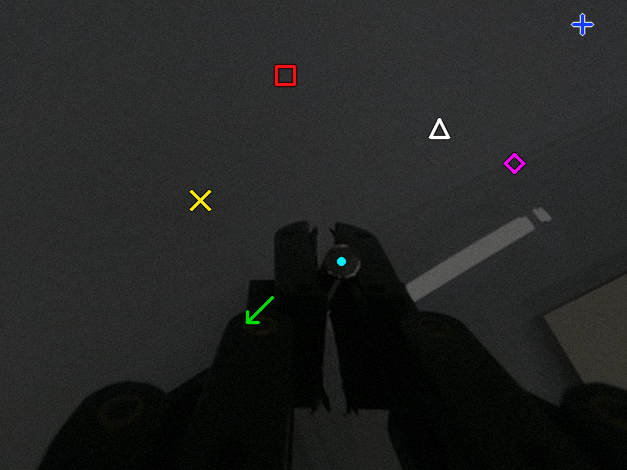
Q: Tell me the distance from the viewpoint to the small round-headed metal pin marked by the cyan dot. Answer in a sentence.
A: It's 9 centimeters away.
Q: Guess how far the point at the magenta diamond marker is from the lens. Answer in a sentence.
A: The depth is 16 centimeters.
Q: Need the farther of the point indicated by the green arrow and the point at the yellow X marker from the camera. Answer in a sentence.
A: The point at the yellow X marker is further.
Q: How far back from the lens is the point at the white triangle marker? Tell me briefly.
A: Looks like 16 centimeters.
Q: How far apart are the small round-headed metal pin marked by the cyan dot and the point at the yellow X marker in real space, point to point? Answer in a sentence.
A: It comes to 7 centimeters.
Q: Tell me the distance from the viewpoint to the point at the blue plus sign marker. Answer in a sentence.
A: I'd estimate 18 centimeters.
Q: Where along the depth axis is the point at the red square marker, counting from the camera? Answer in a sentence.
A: It's about 15 centimeters away.
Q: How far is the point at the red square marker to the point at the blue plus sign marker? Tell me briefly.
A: ~12 centimeters
